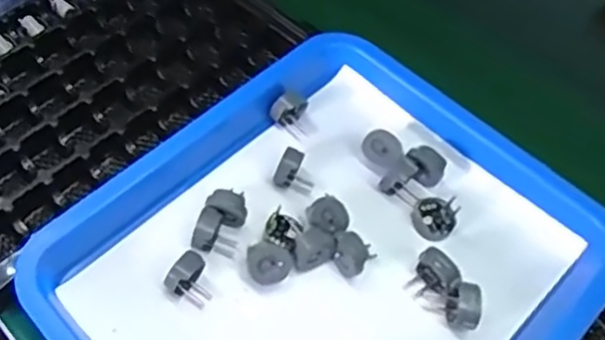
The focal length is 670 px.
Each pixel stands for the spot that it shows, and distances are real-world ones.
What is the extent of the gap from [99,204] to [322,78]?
211mm

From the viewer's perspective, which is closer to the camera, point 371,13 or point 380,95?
point 380,95

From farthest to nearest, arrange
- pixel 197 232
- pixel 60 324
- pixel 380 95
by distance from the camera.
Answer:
pixel 380 95 > pixel 197 232 > pixel 60 324

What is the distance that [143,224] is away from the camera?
458 mm

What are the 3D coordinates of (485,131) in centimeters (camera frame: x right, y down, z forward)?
(13.1, -3.1, 54.3)

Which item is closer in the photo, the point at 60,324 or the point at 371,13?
the point at 60,324

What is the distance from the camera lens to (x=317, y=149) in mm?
523

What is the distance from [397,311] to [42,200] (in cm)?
24.7

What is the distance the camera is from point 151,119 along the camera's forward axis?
1.609ft

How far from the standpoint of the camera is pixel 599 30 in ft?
2.311

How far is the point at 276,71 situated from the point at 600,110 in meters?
0.363

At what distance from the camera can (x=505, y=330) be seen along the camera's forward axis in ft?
1.562

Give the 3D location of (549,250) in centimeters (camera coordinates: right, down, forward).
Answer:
(16.1, 5.2, 51.4)

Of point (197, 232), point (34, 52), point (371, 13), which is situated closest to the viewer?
point (197, 232)

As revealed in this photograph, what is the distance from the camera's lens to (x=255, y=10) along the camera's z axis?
0.560 m

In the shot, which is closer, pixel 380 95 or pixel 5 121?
pixel 5 121

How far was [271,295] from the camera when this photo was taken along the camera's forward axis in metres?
0.457

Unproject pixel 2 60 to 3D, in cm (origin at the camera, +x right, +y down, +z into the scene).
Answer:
(-23.3, -8.5, 48.6)

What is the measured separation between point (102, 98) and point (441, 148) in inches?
10.10

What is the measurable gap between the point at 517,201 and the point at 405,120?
0.096 m

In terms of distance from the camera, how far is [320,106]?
542 mm

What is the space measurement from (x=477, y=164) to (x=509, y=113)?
22.0cm

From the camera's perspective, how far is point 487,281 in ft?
1.629
